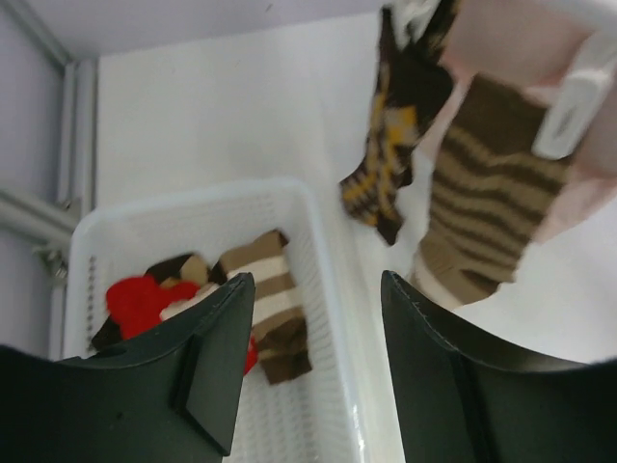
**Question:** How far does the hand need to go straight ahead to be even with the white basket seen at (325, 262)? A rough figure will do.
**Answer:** 145 millimetres.

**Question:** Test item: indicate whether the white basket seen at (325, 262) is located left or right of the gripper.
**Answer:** Right.

